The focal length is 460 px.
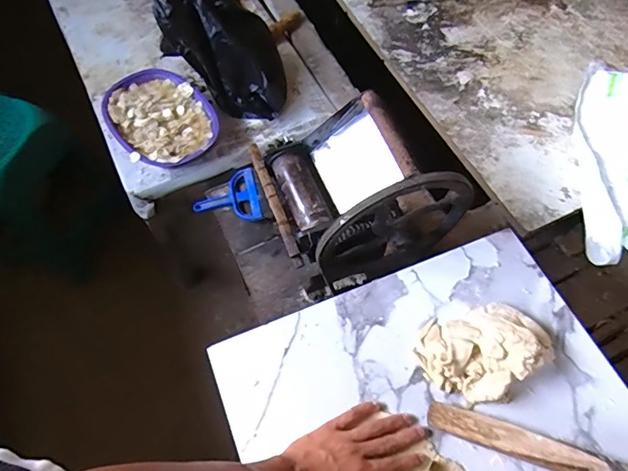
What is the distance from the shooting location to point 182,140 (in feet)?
3.424

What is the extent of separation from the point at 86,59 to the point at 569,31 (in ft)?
4.281

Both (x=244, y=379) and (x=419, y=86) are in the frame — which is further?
(x=419, y=86)

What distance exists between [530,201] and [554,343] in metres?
0.443

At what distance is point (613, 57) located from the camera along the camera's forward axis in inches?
47.27

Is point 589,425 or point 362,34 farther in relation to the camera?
point 362,34

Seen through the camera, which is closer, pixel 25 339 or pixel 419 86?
pixel 419 86

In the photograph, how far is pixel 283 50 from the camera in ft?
4.082

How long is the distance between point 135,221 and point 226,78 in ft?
2.512

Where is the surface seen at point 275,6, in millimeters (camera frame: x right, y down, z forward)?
(-112, -662, 1336)

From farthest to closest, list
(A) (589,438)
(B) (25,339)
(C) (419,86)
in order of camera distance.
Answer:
(B) (25,339) > (C) (419,86) > (A) (589,438)

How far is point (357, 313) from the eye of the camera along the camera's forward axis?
656 mm

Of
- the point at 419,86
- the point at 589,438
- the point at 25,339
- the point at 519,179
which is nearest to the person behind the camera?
the point at 589,438

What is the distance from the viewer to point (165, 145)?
1.029m

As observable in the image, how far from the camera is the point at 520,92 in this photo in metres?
1.142

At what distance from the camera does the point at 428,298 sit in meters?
0.666

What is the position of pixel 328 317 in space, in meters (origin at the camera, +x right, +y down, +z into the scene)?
(0.021, 0.116, 0.655)

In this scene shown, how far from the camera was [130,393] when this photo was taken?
1.503 m

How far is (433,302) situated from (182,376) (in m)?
1.144

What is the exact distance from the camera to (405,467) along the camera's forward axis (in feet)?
1.796

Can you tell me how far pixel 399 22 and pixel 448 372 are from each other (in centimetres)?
100.9

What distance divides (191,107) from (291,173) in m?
0.460

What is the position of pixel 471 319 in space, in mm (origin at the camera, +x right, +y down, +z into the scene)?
(215, 115, 631)
